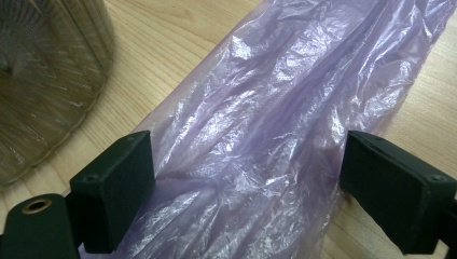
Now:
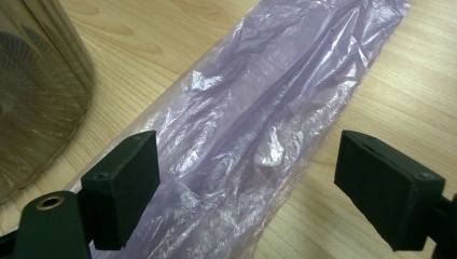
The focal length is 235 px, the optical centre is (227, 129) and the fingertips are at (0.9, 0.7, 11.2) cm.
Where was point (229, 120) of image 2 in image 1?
[278, 95]
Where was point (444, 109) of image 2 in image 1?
out of view
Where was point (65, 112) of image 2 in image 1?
[84, 79]
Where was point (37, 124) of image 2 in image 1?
[52, 90]
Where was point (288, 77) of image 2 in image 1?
[347, 48]
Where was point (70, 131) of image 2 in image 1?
[90, 101]
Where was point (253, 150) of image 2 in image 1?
[312, 130]
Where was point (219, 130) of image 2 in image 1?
[268, 106]
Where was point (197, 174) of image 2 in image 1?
[253, 155]
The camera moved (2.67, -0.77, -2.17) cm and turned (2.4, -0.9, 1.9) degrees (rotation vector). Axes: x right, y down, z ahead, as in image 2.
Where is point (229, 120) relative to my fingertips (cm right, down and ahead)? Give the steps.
Same point in image 1: (278, 95)
Lens distortion: small
Without the rotation = (278, 95) rotated by (-2.4, 0.9, -1.9) degrees = (281, 103)
Parallax in x = 281 - 229 = 52 px
Pixels from centre = 281 - 227 = 54 px
Depth = (focal length × move right - pixels from centre × move ahead) / parallax = (235 × 2.67 - 54 × (-2.17)) / 52 = (627.45 - (-117.18)) / 52 = 744.63 / 52 = 14.3 cm
Right of the camera = (x - centre x) × depth / focal length = (229 - 227) × 14.3 / 235 = 0.1 cm
Down from the camera = (y - centre y) × depth / focal length = (120 - 129) × 14.3 / 235 = -0.5 cm
Offset = (right, down, depth) - fingertips = (0.1, -0.5, 14.3) - (0.9, 0.7, 11.2) = (-0.8, -1.2, 3.1) cm
Between the fingers? no
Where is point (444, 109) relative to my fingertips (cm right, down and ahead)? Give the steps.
Same point in image 1: out of view, so can't triangulate
Depth ≈ 14.0 cm
Right of the camera = (x - centre x) × depth / focal length = (444 - 227) × 14.0 / 235 = 12.9 cm
Down from the camera = (y - centre y) × depth / focal length = (109 - 129) × 14.0 / 235 = -1.2 cm
Offset = (right, down, depth) - fingertips = (12.9, -1.2, 14.0) - (0.9, 0.7, 11.2) = (12.0, -1.9, 2.8) cm
Between the fingers? no
